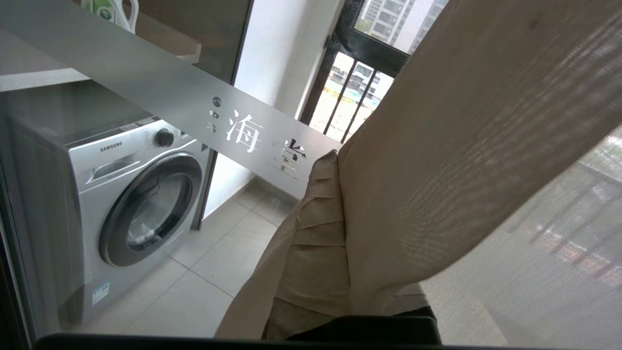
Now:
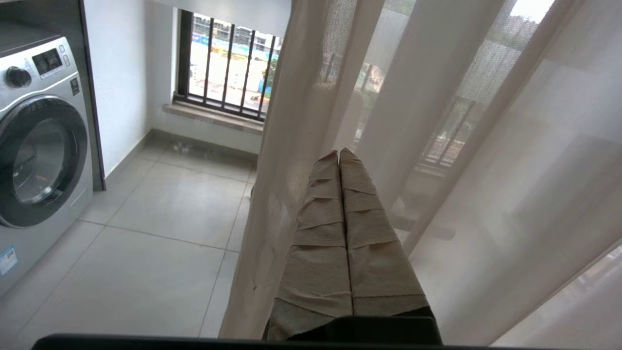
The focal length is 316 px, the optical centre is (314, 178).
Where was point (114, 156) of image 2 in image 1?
[217, 200]
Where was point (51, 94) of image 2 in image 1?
[184, 151]
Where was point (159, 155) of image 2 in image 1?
[254, 205]
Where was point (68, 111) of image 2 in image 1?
[192, 165]
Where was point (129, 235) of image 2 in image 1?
[205, 286]
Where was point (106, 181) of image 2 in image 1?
[203, 222]
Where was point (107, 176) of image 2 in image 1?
[205, 217]
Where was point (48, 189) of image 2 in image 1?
[152, 232]
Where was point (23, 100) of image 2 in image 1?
[162, 157]
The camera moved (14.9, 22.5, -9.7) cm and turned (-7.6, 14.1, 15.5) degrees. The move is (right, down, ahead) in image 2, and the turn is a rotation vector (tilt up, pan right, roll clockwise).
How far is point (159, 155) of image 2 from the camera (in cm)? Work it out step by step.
Same point in image 1: (254, 205)
Lens distortion: small
Without the rotation = (254, 205) rotated by (7.6, -14.1, -15.5) degrees = (174, 191)
Shift in y = 191 - 155 = 36 px
Pixels from centre = 191 - 178 = 13 px
Depth = (focal length * move down - pixels from centre * move ahead) / shift = (316 * 22.5 - 13 * (-9.7)) / 36 = (7110 - (-126.1)) / 36 = 7236.1 / 36 = 201.0 cm
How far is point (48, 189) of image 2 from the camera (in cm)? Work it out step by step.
Same point in image 1: (152, 232)
Lens distortion: small
Without the rotation = (152, 232) rotated by (7.6, -14.1, -15.5) degrees = (63, 254)
Shift in y = 254 - 189 = 65 px
Pixels from centre = 254 - 178 = 76 px
Depth = (focal length * move down - pixels from centre * move ahead) / shift = (316 * 22.5 - 76 * (-9.7)) / 65 = (7110 - (-737.2)) / 65 = 7847.2 / 65 = 120.7 cm
